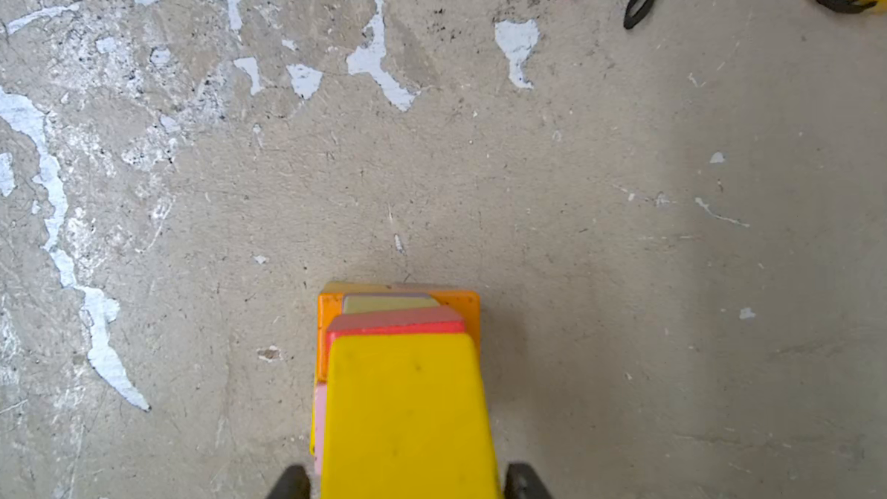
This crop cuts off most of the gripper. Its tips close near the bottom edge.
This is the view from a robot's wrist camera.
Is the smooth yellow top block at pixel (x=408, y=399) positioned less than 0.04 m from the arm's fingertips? yes
